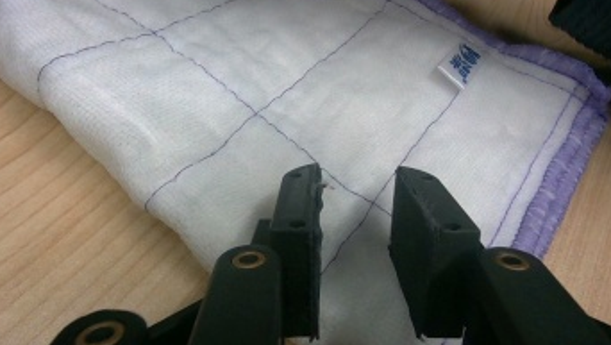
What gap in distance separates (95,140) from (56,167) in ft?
0.110

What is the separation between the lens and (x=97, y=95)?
0.314ft

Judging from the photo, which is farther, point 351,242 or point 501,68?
point 501,68

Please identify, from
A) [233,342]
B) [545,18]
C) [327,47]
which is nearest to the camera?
[233,342]

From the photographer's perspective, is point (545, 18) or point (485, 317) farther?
point (545, 18)

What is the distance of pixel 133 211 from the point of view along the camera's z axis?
0.110 meters

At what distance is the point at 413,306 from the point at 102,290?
0.249 ft

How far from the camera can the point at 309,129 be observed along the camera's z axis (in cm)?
13.1

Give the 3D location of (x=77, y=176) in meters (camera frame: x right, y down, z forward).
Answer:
(-0.066, 0.001, 0.115)

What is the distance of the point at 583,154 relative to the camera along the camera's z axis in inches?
5.43

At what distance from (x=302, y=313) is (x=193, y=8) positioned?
12.3cm

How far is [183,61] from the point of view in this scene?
124 mm

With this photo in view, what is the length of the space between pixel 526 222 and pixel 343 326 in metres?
0.074

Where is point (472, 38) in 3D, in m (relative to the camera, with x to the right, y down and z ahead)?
(0.073, -0.058, 0.168)

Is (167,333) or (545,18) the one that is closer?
(167,333)

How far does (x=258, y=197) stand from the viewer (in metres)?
0.098

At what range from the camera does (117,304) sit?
0.317 feet

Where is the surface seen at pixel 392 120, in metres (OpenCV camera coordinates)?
(0.031, -0.018, 0.136)

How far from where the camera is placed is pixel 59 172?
11.5 centimetres

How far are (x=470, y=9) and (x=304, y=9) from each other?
0.083 metres

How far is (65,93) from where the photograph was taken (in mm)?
94

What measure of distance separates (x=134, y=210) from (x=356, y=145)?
70 mm

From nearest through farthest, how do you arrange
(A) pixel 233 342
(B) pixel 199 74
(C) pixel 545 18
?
(A) pixel 233 342, (B) pixel 199 74, (C) pixel 545 18
